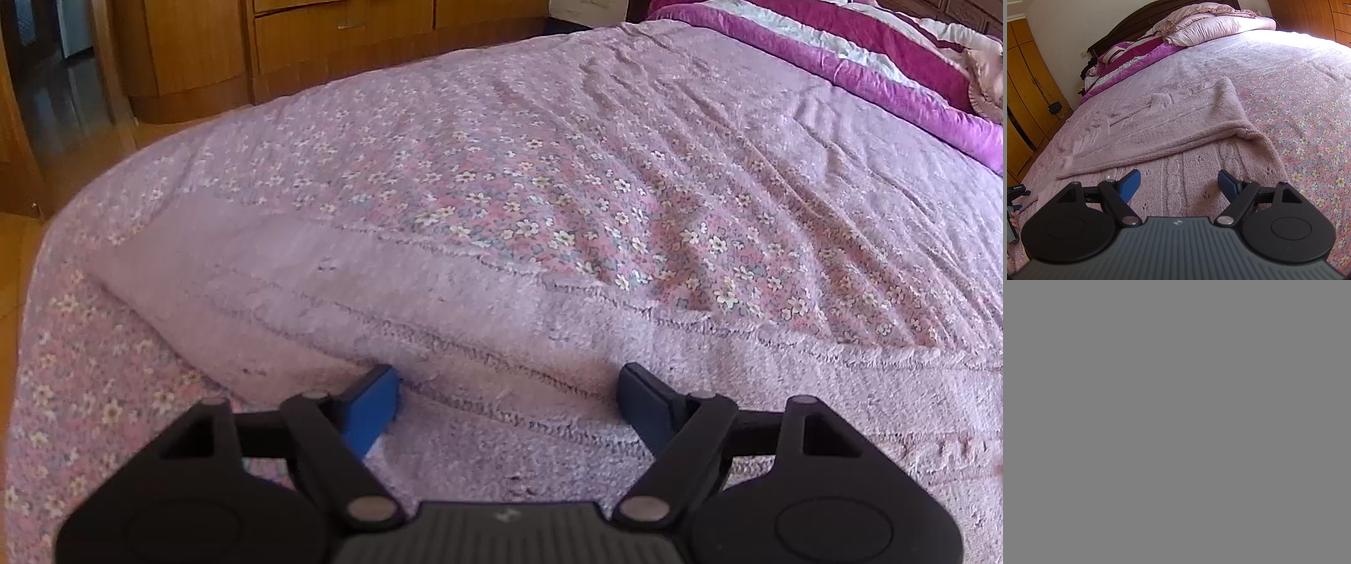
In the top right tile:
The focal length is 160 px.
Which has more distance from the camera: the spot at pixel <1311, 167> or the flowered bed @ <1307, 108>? the flowered bed @ <1307, 108>
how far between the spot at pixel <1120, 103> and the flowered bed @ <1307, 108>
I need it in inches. 22.4 inches
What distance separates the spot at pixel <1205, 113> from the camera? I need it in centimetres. 23.7 centimetres
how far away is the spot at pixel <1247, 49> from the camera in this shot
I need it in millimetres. 524 millimetres
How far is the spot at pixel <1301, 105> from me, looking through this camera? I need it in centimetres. 18.7 centimetres
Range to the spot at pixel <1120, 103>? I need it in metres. 0.566 metres
